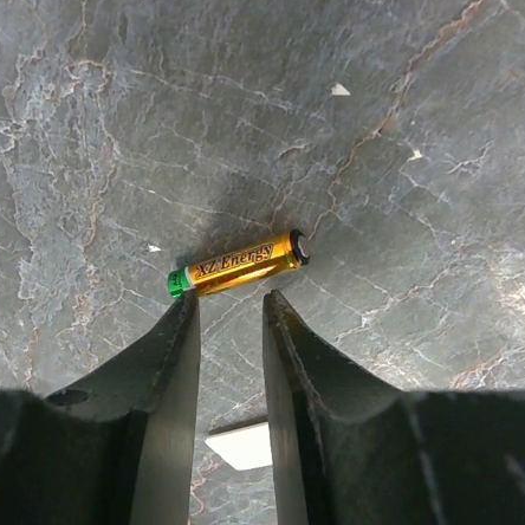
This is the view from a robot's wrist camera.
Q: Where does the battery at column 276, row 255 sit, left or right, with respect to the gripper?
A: Hmm, right.
